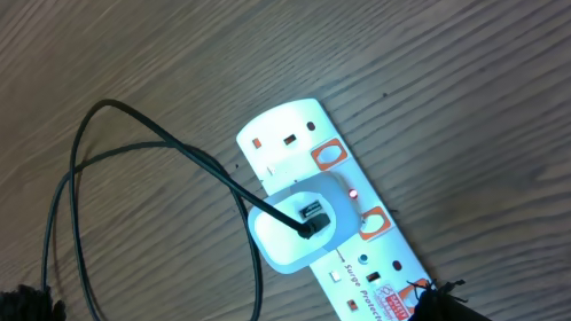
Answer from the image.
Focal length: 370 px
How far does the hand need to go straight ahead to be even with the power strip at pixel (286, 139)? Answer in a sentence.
Projected onto the approach axis, the distance from the fingertips to the power strip at pixel (286, 139) comes to 17.9 cm.

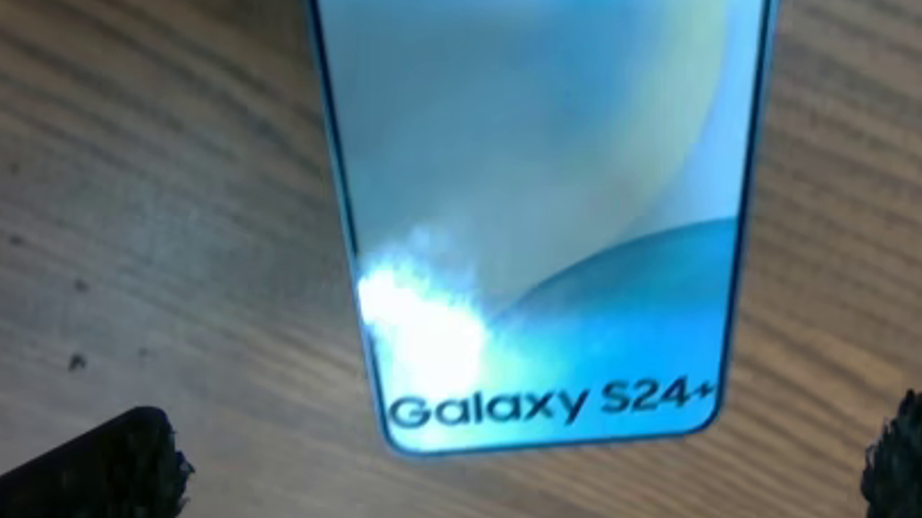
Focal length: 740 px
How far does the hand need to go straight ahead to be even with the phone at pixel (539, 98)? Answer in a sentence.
Projected onto the approach axis, the distance from the fingertips to the phone at pixel (539, 98) comes to 4.8 cm.

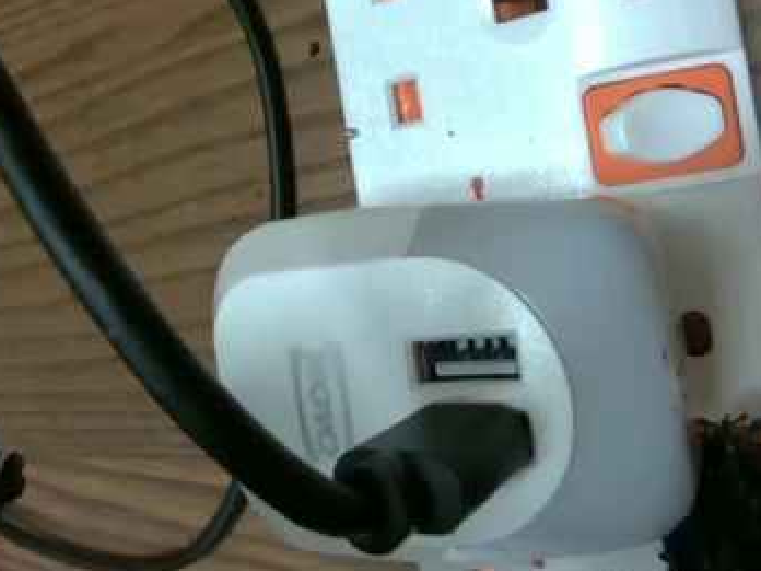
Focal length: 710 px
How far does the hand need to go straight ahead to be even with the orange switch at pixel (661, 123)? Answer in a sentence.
Projected onto the approach axis, the distance from the fingertips to the orange switch at pixel (661, 123) comes to 2.9 cm.

